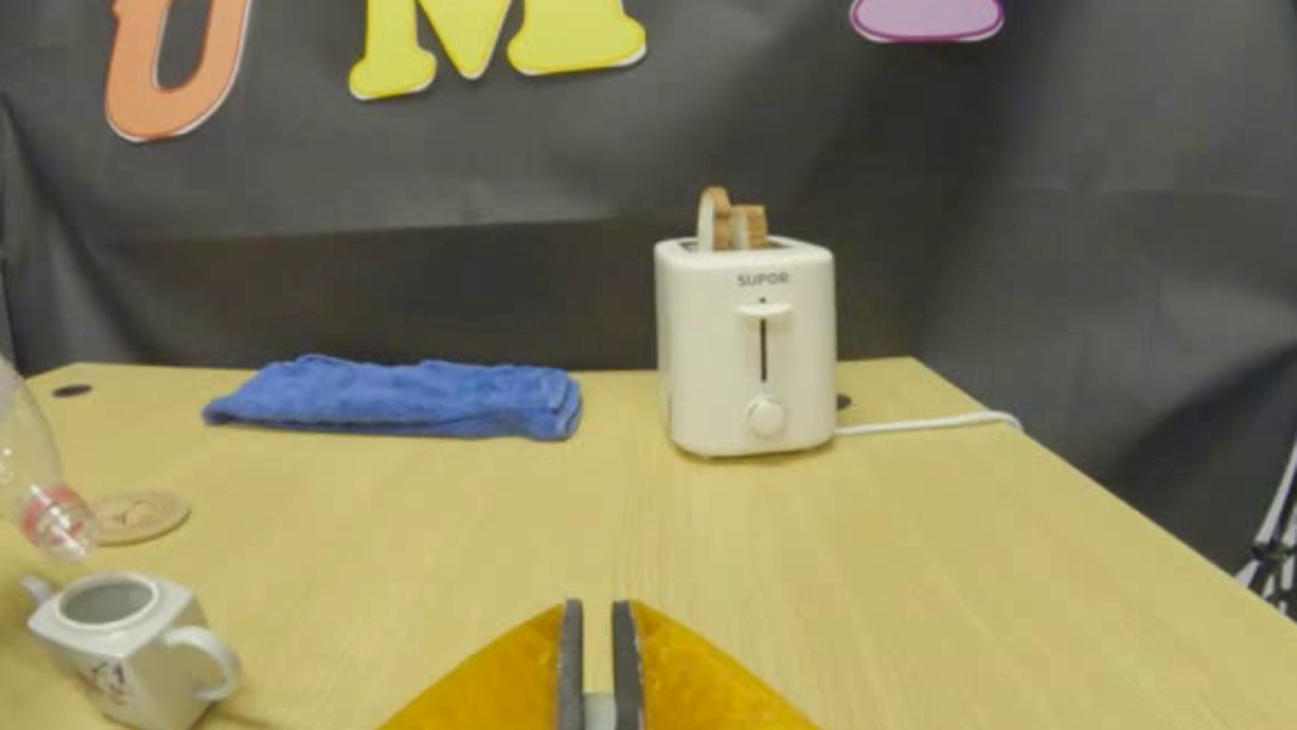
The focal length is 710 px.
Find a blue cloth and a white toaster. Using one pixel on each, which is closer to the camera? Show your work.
Blue cloth: pixel (320, 394), depth ≈ 64.4 cm
White toaster: pixel (746, 342), depth ≈ 48.9 cm
Comparison: 48.9 < 64.4
Answer: white toaster
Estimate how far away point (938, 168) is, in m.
0.641
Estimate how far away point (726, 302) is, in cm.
48.7
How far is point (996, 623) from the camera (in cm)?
25.7
